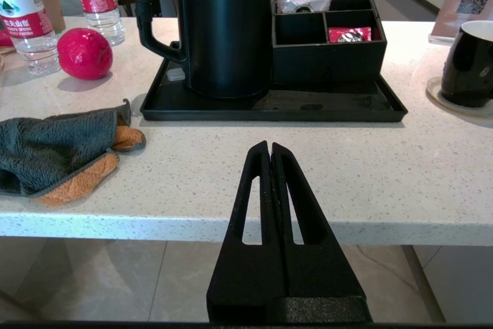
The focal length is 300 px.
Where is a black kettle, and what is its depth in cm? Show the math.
Position in the image: (224, 53)
Edge pixels: (149, 49), (271, 49)
Size in pixels = 271 − 149 = 122 px
True size ≈ 17.2 cm
Distance from the camera = focal length × true size ÷ size in pixels = 300 × 17.2 ÷ 122 = 42.3 cm
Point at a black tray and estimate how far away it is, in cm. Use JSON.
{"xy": [356, 101], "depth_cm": 44.3}
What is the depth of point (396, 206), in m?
0.303
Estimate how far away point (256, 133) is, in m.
0.392
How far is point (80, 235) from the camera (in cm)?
31.0
